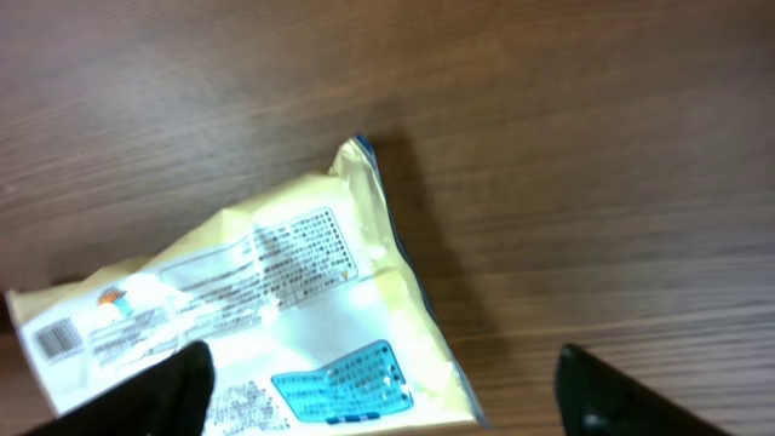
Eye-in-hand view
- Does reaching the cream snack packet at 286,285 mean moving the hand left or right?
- left
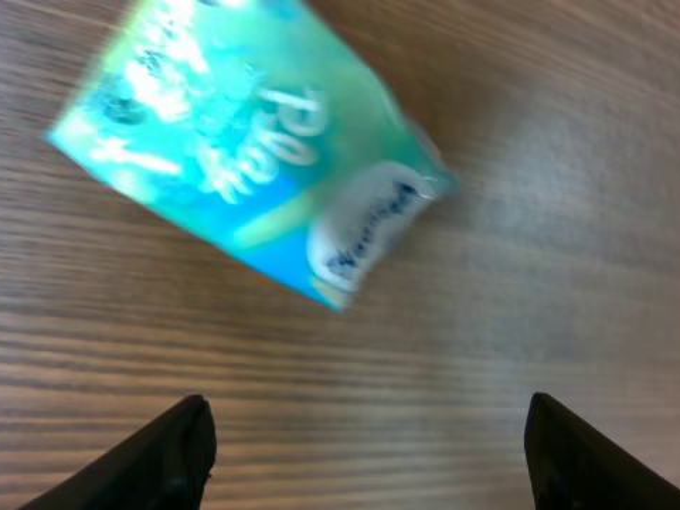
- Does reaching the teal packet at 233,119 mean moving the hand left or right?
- left
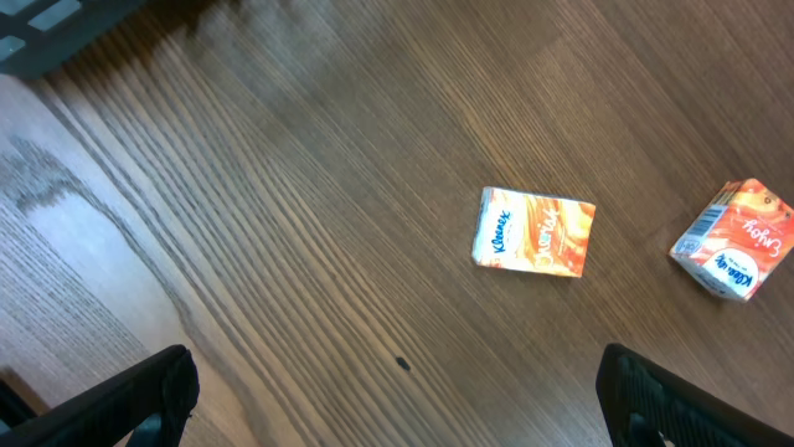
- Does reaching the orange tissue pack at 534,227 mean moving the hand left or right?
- right
